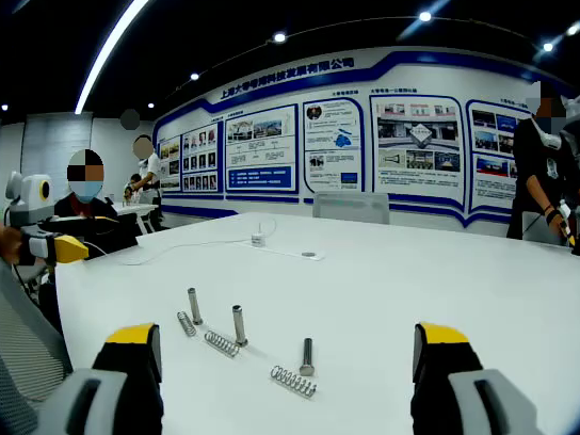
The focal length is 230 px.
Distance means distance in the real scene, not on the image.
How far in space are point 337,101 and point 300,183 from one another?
40.22 inches

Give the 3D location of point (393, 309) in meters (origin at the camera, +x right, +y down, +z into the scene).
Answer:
(0.173, 0.153, 0.323)

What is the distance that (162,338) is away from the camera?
0.242 m

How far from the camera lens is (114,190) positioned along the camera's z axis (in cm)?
360.1

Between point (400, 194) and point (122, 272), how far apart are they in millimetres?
2181

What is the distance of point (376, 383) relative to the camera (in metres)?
0.179

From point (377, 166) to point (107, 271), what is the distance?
7.238 ft

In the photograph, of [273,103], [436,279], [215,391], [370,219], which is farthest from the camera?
[273,103]

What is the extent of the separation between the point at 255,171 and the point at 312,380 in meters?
2.780

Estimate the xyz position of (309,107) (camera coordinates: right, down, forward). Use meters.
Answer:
(0.222, -1.244, 2.313)

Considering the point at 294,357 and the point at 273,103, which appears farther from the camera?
the point at 273,103

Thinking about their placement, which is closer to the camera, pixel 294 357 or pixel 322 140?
pixel 294 357

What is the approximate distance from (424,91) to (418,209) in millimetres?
1197

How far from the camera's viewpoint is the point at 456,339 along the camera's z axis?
67mm

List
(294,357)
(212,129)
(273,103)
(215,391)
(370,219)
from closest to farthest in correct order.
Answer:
(215,391), (294,357), (370,219), (273,103), (212,129)

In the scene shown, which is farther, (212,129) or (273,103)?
(212,129)

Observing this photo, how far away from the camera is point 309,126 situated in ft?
7.727

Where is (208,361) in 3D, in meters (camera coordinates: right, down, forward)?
(-0.097, 0.171, 0.214)

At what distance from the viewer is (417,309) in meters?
0.313

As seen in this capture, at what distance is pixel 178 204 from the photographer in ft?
12.749

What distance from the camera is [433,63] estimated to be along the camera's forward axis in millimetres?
1528

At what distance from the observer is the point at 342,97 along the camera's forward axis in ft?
6.918

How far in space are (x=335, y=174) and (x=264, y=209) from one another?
3.368 feet
